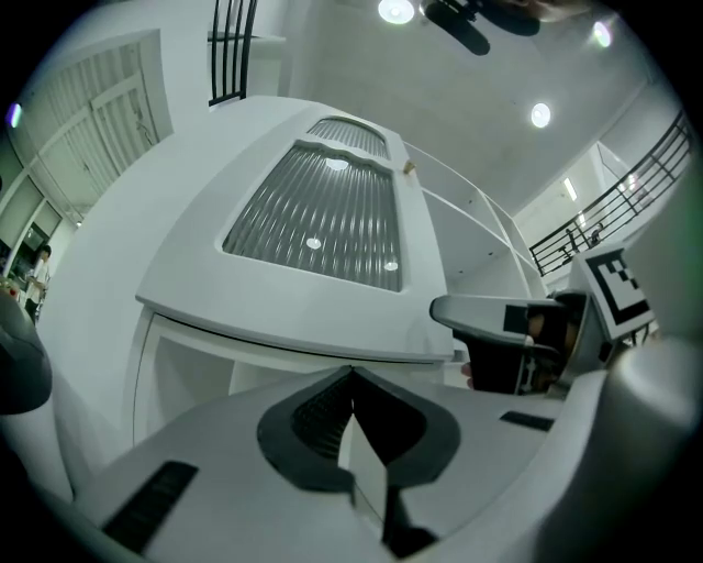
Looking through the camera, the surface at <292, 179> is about 18.8 centimeters away.
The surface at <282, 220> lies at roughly 15.7 centimeters from the camera.
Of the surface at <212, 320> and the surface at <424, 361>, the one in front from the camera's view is the surface at <212, 320>.
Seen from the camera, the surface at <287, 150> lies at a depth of 20.7 centimeters.
